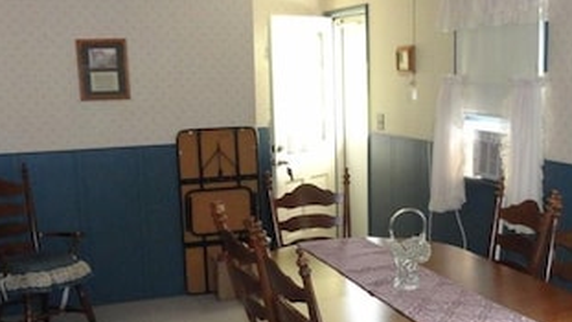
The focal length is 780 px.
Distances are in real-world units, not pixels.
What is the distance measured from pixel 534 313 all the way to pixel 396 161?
3120mm

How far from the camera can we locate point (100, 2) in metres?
5.31

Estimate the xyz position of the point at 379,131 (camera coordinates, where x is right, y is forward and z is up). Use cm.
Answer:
(71, 586, 22)

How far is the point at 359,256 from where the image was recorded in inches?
133

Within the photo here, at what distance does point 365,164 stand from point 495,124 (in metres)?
1.87

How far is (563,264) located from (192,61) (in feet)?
10.9

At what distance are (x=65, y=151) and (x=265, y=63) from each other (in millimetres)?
1851

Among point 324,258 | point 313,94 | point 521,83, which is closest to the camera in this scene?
point 324,258

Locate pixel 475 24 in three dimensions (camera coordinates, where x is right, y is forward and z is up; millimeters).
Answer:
(1063, 4401, 759)

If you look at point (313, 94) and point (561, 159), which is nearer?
point (561, 159)

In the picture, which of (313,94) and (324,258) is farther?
(313,94)

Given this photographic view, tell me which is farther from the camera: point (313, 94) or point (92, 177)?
point (313, 94)

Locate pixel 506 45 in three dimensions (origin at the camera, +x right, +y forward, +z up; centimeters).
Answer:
(120, 424, 63)

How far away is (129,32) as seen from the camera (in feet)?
17.7

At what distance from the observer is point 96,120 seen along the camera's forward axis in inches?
213

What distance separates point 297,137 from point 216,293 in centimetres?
150

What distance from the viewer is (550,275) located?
306 centimetres

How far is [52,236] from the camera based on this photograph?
4.92 metres

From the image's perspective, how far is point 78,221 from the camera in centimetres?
539

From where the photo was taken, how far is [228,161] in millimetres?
5602

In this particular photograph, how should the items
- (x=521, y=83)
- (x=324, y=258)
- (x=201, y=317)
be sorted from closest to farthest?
(x=324, y=258) → (x=521, y=83) → (x=201, y=317)

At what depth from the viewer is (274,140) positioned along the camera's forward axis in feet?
20.2

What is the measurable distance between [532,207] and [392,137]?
98.3 inches
